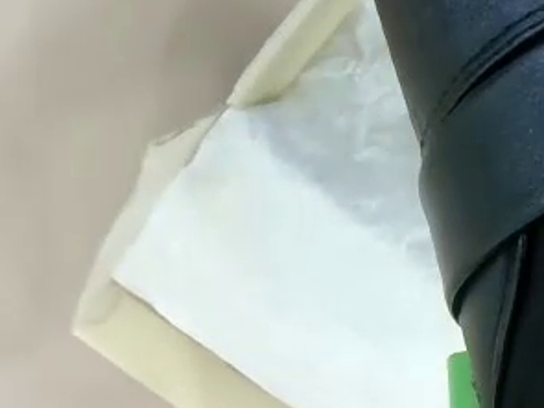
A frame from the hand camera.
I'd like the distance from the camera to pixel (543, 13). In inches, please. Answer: about 3.7 in
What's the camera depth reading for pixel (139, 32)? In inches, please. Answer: about 14.4 in
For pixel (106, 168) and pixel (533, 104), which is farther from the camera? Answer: pixel (106, 168)
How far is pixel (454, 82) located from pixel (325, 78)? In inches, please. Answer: about 6.3 in
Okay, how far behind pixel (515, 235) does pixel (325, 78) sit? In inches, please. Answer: about 6.7 in
